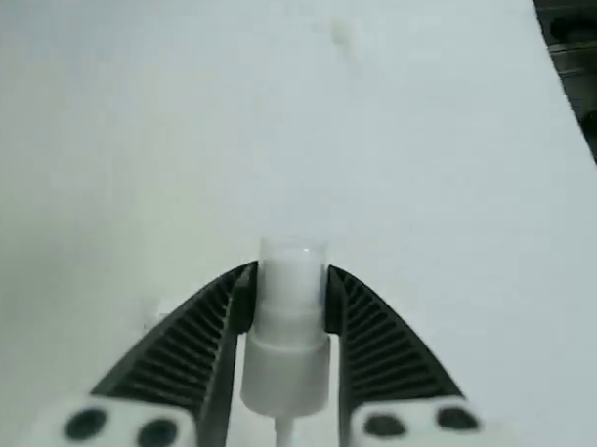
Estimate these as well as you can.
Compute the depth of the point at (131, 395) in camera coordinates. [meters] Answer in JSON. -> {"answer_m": 0.083}
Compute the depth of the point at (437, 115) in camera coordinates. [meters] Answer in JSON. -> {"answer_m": 0.363}
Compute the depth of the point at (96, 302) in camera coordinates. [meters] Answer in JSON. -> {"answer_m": 0.281}
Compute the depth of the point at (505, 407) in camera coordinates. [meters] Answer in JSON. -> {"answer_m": 0.311}
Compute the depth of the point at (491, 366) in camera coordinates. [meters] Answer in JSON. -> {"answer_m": 0.319}
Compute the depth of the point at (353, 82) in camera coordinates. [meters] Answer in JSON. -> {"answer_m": 0.355}
